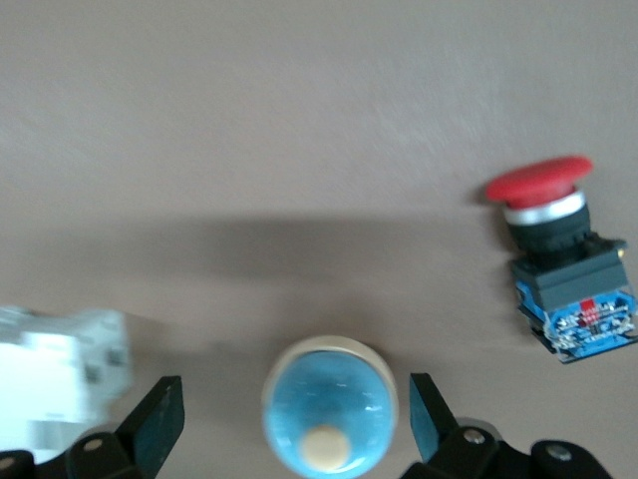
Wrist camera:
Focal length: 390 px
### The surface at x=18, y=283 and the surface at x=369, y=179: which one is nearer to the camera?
surface at x=369, y=179

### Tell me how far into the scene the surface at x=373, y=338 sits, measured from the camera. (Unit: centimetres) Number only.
19.1

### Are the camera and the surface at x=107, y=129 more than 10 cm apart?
yep

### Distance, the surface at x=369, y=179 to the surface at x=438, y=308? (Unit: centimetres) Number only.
7.0

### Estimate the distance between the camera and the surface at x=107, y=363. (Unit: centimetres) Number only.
19.2

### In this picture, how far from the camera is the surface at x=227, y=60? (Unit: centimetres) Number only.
17.6

